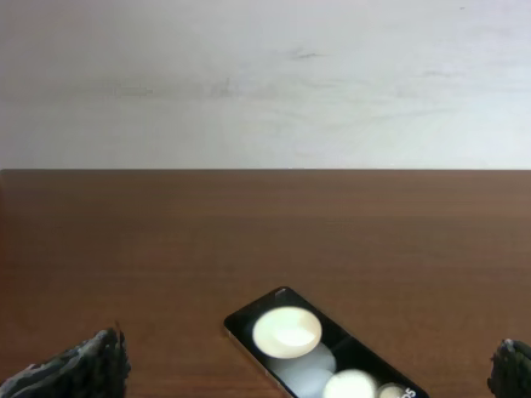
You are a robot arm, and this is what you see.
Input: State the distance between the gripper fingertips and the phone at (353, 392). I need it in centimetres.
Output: 20.5
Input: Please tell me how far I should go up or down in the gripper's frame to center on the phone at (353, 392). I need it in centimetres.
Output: 16.0 down
